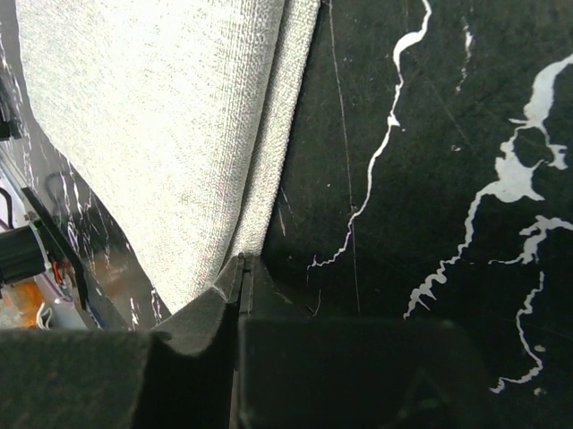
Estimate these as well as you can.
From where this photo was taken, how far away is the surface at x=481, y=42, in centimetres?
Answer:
7.6 centimetres
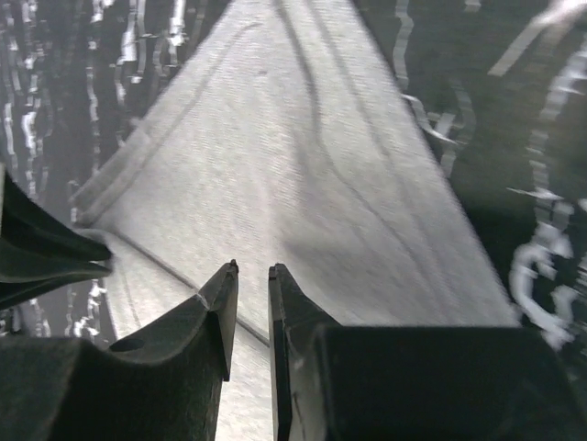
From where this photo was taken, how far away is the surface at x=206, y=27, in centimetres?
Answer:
19.8 centimetres
